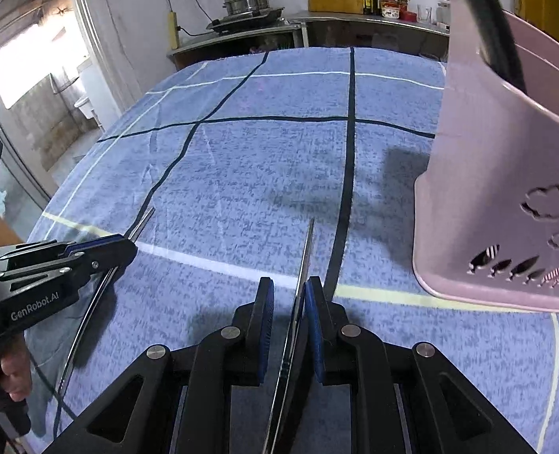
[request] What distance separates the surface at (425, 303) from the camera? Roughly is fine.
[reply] 0.11 m
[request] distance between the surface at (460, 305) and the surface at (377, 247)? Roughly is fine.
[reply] 0.06 m
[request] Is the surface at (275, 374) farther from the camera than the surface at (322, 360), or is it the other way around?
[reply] the surface at (275, 374)
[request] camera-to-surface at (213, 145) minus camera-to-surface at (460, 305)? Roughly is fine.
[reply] 0.12 m
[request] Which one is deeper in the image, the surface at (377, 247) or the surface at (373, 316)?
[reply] the surface at (377, 247)
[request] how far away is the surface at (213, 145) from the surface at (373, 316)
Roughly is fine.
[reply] 0.20 m
